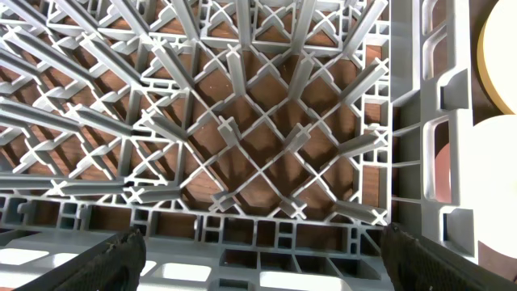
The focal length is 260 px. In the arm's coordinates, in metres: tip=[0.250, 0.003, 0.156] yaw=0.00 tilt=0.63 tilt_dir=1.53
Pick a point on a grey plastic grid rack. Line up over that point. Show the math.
Grey plastic grid rack: pixel (52, 28)
Where the gripper would land: (254, 209)
Offset right in the picture: about -0.216 m
Offset up in the picture: about 0.184 m
Picture right, in the arm's axes = (cos(yaw), sin(yaw)) = (cos(0.00), sin(0.00)) = (1.000, 0.000)
Picture up, in the arm's axes = (-sin(yaw), cos(yaw)) = (0.000, 1.000)
Move = offset right * picture right + offset up * picture up = -0.216 * (1.000, 0.000) + 0.184 * (0.000, 1.000) = (-0.216, 0.184) m
Goal = tip + move = (0.250, 0.003) + (-0.216, 0.184) = (0.034, 0.187) m
Distance to move = sqrt((-0.216)^2 + 0.184^2) = 0.284 m
Already lined up (within 0.02 m)? 0.284 >= 0.02, so no
